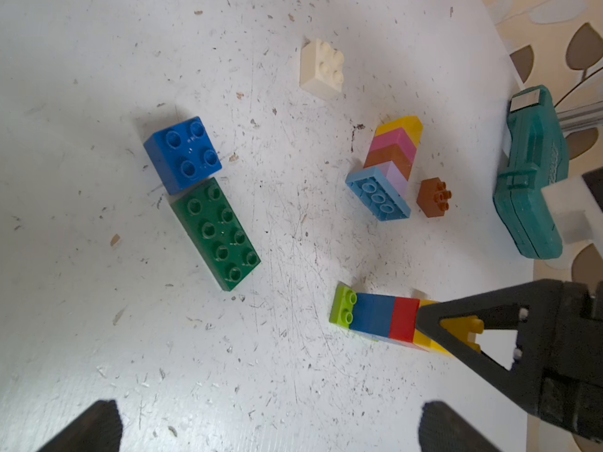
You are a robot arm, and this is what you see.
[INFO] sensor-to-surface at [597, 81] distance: 716 mm
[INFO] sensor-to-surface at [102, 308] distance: 154 mm
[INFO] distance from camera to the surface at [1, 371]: 124 mm
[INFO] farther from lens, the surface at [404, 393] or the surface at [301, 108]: the surface at [404, 393]
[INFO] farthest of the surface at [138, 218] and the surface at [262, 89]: the surface at [262, 89]
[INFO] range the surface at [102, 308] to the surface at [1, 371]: 47 mm
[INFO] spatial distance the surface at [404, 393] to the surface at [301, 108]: 291 mm
